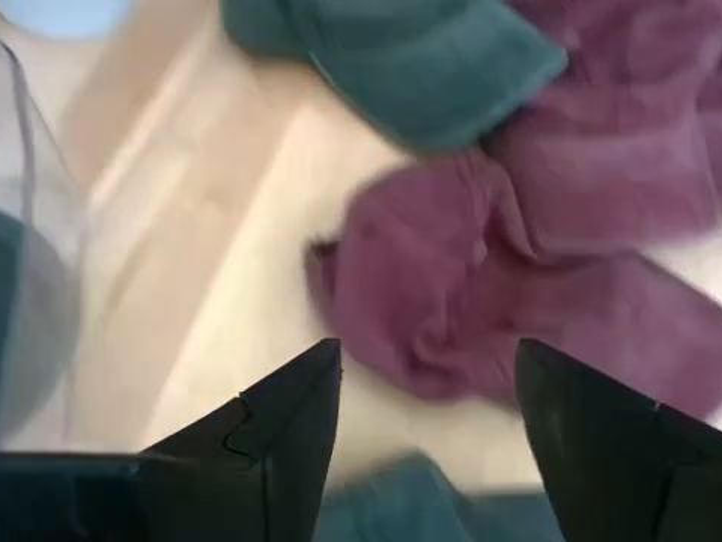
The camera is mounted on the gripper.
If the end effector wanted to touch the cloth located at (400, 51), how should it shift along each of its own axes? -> 0.8 cm right; 8.7 cm up; 27.4 cm forward.
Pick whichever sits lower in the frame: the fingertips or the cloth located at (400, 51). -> The fingertips.
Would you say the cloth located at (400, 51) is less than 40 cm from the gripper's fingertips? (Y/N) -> Y.
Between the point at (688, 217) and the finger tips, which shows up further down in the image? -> The finger tips.
